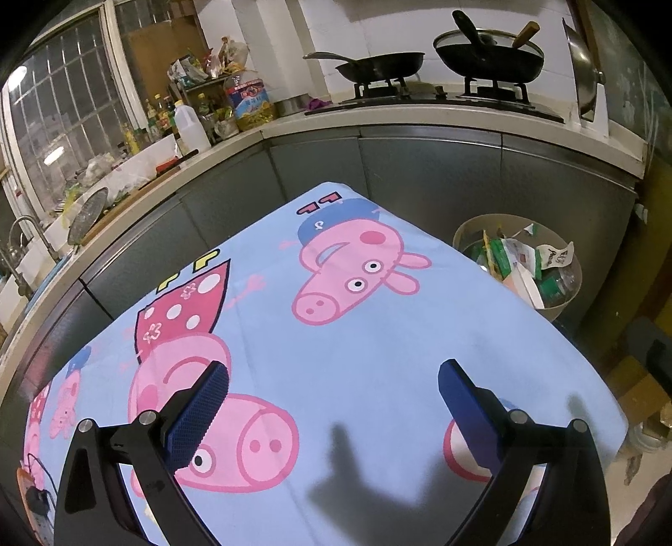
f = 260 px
Q: distance between the kitchen counter at (378, 122) and the light blue cartoon-pig tablecloth at (357, 345)? Give it in centimeters. No need to be exact.
57 centimetres

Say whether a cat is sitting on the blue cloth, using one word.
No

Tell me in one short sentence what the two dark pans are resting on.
The two dark pans are resting on the gas stove.

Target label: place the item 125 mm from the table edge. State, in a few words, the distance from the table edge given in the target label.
125 mm

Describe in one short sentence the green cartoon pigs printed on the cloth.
The cartoon pigs printed on the cloth are pink, not green.

